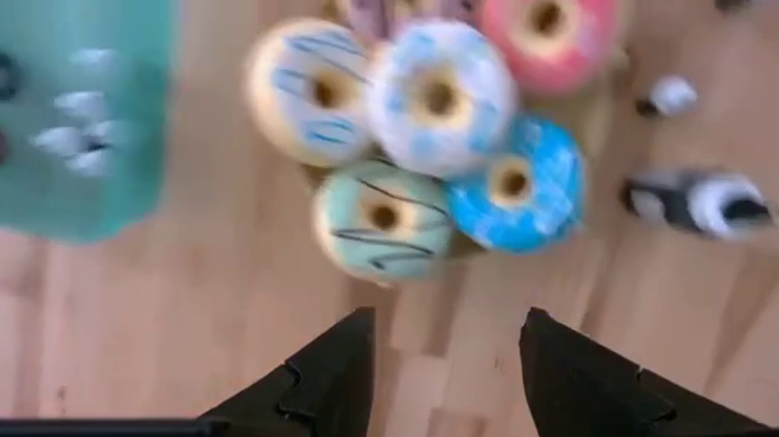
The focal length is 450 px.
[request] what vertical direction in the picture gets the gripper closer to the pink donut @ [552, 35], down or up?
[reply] Up
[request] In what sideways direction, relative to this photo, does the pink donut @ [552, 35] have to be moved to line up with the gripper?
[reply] Left
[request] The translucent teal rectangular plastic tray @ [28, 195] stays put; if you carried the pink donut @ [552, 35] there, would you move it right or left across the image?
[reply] Left
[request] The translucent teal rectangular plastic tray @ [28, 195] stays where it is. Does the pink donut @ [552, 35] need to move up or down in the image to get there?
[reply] Down
